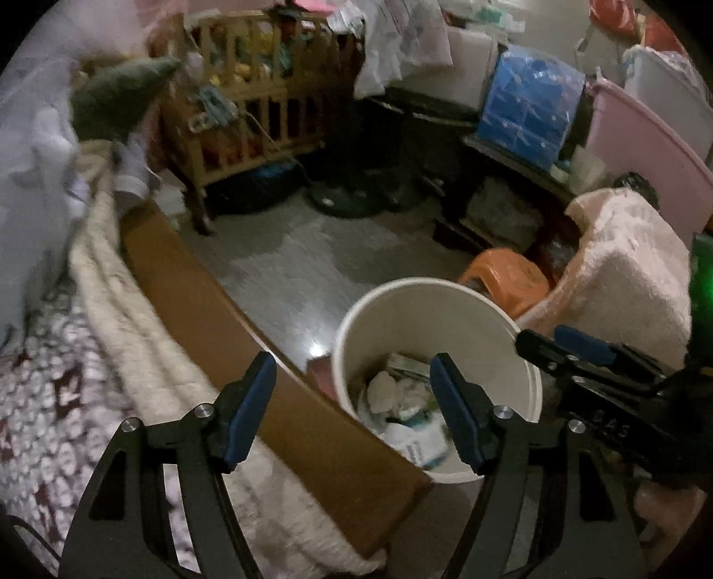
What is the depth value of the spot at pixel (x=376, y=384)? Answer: The depth is 16.1 inches.
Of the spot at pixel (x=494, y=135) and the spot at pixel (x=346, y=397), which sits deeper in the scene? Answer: The spot at pixel (x=494, y=135) is the more distant one.
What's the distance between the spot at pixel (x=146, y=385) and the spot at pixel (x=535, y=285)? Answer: Around 33.1 inches.
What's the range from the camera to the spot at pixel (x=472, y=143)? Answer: The camera is 28.3 inches from the spot at pixel (x=472, y=143).
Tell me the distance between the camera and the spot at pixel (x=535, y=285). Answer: 25.9 inches, roughly.
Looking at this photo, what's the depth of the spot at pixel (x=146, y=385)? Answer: 5.1 inches from the camera.
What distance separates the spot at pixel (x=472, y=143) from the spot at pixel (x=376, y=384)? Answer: It's about 30.3 inches.
